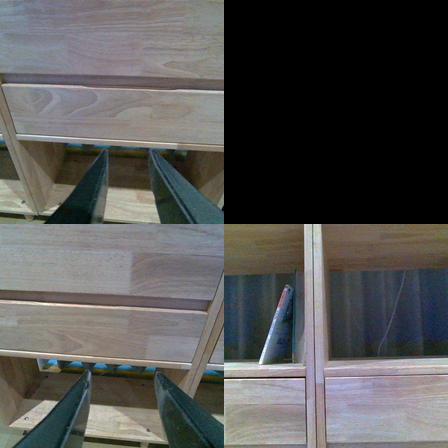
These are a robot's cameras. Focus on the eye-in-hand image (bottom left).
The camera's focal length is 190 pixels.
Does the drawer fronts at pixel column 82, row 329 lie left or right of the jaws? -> left
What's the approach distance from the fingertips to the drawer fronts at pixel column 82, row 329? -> Approximately 30cm.
